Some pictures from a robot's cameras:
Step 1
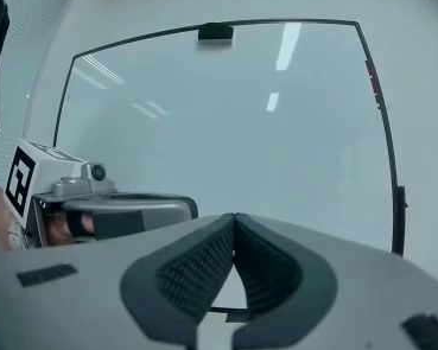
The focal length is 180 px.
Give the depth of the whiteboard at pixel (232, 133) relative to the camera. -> 48.4 centimeters
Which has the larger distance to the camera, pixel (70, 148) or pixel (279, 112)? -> Pixel (70, 148)
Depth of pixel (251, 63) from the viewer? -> 46.2 centimeters
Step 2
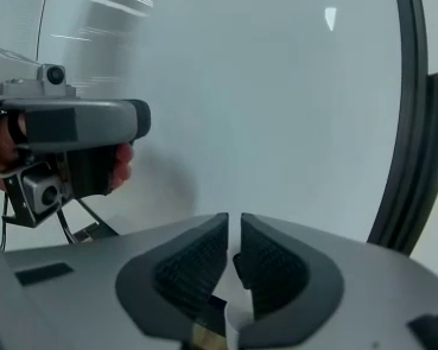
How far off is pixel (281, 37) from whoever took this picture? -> 10.9 centimeters
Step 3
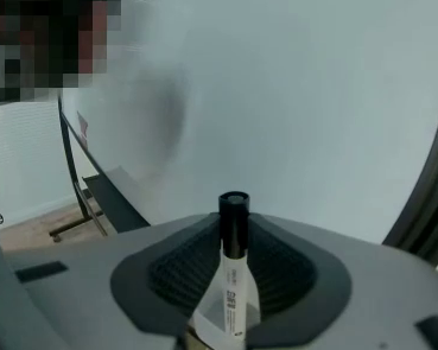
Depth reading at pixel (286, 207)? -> 14.4 centimeters
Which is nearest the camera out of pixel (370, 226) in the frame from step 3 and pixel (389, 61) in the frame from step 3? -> Pixel (389, 61) in the frame from step 3
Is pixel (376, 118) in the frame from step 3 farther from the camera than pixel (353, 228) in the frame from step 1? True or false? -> False
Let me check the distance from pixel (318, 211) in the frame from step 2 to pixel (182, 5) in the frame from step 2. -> 25.5 centimeters
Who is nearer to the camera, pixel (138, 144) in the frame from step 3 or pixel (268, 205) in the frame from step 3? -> Pixel (268, 205) in the frame from step 3
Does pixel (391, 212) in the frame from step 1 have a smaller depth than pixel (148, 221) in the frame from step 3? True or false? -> False
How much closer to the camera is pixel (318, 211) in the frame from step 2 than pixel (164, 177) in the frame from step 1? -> 37.3 centimeters
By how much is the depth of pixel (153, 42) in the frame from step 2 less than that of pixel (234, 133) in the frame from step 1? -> 31.0 centimeters
